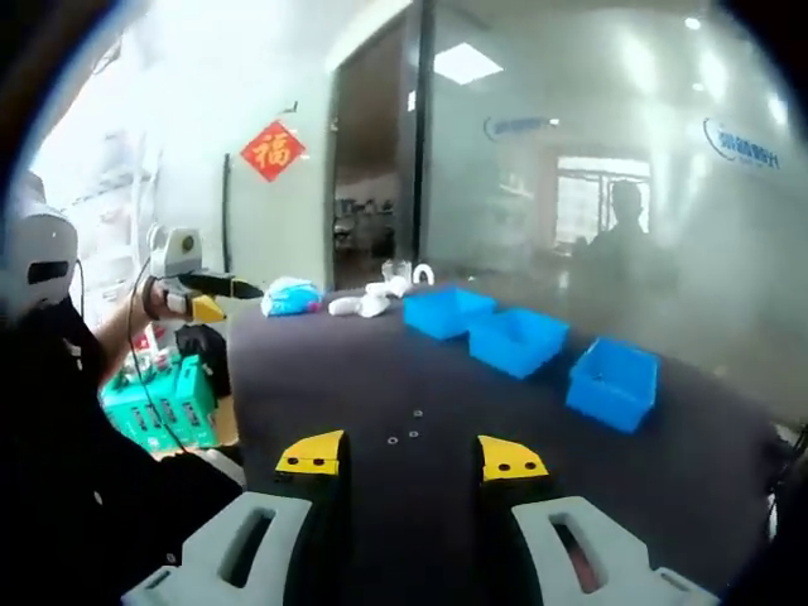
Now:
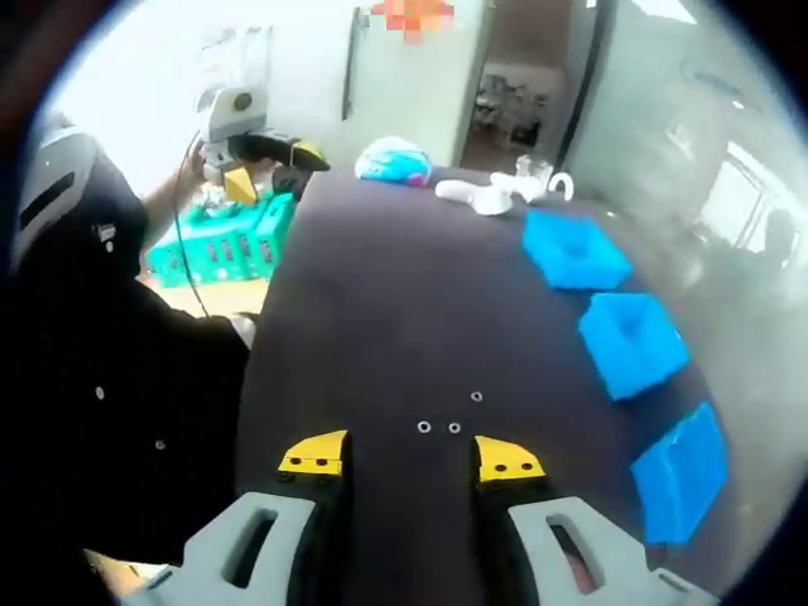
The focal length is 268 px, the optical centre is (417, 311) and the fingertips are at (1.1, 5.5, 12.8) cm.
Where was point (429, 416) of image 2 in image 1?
[395, 431]
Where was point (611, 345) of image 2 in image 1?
[503, 349]
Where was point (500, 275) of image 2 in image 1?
[400, 347]
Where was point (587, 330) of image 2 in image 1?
[478, 351]
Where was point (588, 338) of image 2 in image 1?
[481, 356]
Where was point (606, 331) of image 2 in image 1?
[495, 342]
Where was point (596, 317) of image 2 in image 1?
[482, 336]
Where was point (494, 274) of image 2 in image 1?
[395, 347]
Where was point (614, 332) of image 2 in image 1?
[502, 340]
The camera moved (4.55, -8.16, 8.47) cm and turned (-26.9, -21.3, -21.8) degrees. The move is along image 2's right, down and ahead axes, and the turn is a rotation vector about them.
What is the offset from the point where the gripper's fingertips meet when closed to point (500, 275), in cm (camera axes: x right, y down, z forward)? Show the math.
Same point in image 1: (400, 347)
Lens distortion: small
Without the rotation = (400, 347) rotated by (26.9, 21.3, 21.8) degrees = (516, 229)
Shift in y = 229 − 275 = -46 px
Pixels from centre = 229 − 311 = -82 px
Depth = (focal length × move down − pixels from centre × move ahead) ÷ shift = (268 × (-8.16) − (-82) × 8.47) ÷ (-46) = (-2186.88 − (-694.54)) ÷ (-46) = -1492.34 ÷ (-46) = 32.4 cm
Right of the camera ≈ 10.4 cm
Down from the camera ≈ -4.6 cm
From the fingertips = (right, down, depth) − fingertips = (10.4, -4.6, 32.4) − (1.1, 5.5, 12.8) = (9.3, -10.1, 19.6) cm
Would closing now pinch that exact spot? no
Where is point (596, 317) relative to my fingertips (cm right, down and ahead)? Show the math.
Same point in image 1: (482, 336)
Lens distortion: large, but it mostly cancels out here
Without the rotation = (482, 336) rotated by (26.9, 21.3, 21.8) degrees = (619, 251)
Shift in y = 251 − 317 = -66 px
Pixels from centre = 251 − 311 = -60 px
Depth = (focal length × move down − pixels from centre × move ahead) ÷ shift = (268 × (-8.16) − (-60) × 8.47) ÷ (-66) = (-2186.88 − (-508.2)) ÷ (-66) = -1678.68 ÷ (-66) = 25.4 cm
Right of the camera ≈ 20.1 cm
Down from the camera ≈ 0.6 cm
From the fingertips = (right, down, depth) − fingertips = (20.1, 0.6, 25.4) − (1.1, 5.5, 12.8) = (19.0, -4.9, 12.6) cm
Would closing now pinch that exact spot? no
